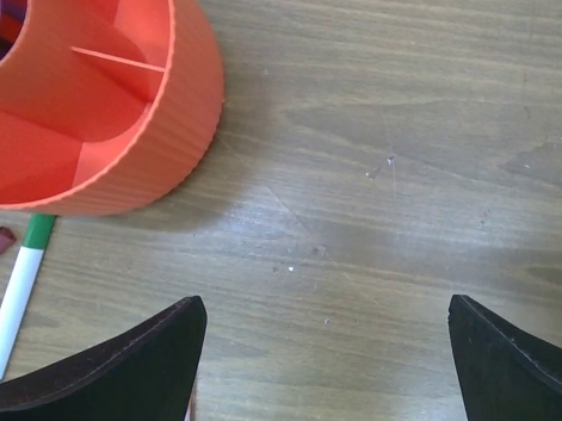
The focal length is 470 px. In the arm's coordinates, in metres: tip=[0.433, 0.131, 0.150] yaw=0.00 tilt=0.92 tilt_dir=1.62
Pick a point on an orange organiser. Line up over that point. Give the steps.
Orange organiser: pixel (94, 117)
Going straight down, the gripper lands at: (346, 288)
Gap right in the picture ≈ -0.119 m
Gap up in the picture ≈ 0.087 m
Picture right, in the arm's axes = (cos(yaw), sin(yaw)) = (cos(0.00), sin(0.00)) = (1.000, 0.000)
Picture up, in the arm's axes = (-sin(yaw), cos(yaw)) = (0.000, 1.000)
Move = gap right × picture right + gap up × picture up = -0.119 × (1.000, 0.000) + 0.087 × (0.000, 1.000) = (-0.119, 0.087) m
New position = tip + move = (0.433, 0.131) + (-0.119, 0.087) = (0.314, 0.218) m
Distance to move = √((-0.119)² + 0.087²) = 0.147 m
Already lined up (within 0.02 m)? 0.147 ≥ 0.02, so no
